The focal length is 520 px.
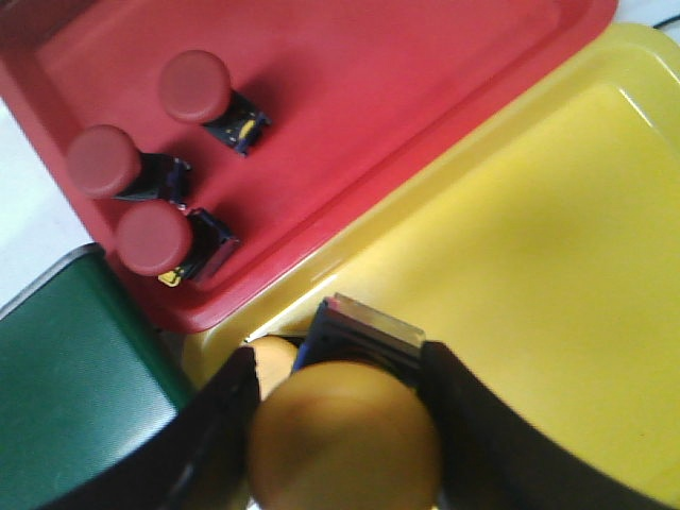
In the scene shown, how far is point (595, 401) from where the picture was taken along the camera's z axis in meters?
0.30

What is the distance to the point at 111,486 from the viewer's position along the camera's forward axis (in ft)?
0.22

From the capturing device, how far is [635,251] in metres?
0.30

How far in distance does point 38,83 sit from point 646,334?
1.318 ft

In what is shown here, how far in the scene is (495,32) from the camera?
31.7cm

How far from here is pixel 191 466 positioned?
7.0 centimetres

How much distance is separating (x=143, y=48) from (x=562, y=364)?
0.33 metres

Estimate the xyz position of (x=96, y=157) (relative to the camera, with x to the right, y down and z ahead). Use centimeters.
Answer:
(-12.1, -4.3, 26.5)

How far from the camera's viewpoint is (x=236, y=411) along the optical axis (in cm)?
8.7

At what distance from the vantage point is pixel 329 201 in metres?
0.32

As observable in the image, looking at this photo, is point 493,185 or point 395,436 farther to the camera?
point 493,185

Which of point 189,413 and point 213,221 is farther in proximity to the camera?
point 213,221

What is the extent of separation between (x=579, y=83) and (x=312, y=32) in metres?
0.16

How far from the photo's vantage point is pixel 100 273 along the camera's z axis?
27.4 centimetres

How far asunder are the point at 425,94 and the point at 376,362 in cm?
23.7

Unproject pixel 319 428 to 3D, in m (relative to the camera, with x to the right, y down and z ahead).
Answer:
(-0.003, 0.032, 0.090)

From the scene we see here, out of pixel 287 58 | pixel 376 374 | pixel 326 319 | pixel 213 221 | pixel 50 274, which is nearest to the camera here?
pixel 376 374

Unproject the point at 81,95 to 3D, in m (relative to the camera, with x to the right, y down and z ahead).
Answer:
(-0.171, -0.099, 0.353)

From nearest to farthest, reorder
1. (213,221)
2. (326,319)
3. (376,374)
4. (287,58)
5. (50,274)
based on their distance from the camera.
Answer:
(376,374) → (326,319) → (50,274) → (213,221) → (287,58)

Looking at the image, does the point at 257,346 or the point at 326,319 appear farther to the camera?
the point at 257,346

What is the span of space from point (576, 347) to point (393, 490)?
0.25m

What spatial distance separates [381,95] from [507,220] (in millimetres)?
107

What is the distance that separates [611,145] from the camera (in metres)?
0.30
